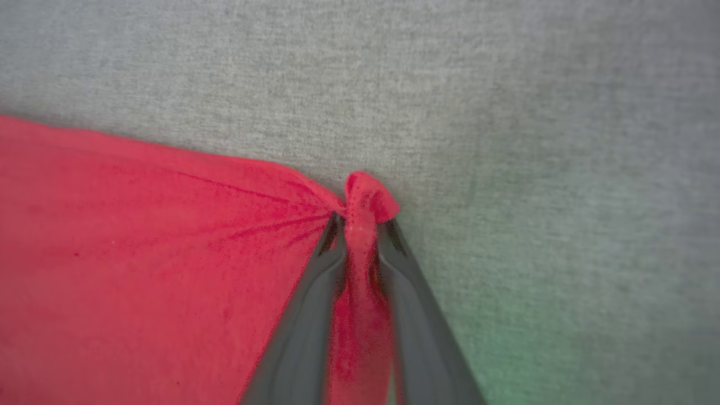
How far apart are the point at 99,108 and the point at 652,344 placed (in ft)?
0.75

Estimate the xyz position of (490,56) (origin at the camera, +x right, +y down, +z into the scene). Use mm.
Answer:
(41, -45, 85)

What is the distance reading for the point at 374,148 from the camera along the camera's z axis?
3.67 inches

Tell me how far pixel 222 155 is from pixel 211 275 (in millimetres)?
53

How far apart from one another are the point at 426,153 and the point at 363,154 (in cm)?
2.1

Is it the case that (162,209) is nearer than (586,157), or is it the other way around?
(586,157)

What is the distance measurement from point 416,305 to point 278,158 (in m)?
0.07

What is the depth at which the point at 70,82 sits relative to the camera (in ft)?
0.38

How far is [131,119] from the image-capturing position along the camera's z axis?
0.366ft

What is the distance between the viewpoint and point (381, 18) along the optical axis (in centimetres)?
9.1

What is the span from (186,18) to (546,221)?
0.493 feet

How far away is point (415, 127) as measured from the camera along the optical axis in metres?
0.09

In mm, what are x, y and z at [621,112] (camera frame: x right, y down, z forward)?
(80, -27, 79)

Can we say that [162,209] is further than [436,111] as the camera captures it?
Yes

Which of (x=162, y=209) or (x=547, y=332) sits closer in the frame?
(x=547, y=332)

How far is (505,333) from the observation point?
0.09 metres

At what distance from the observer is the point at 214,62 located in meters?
0.10

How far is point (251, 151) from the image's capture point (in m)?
0.10

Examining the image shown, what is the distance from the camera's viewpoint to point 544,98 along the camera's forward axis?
3.26 inches

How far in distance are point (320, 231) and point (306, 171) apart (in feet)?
0.07

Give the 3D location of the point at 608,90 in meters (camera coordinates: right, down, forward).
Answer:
(0.076, -0.033, 0.080)
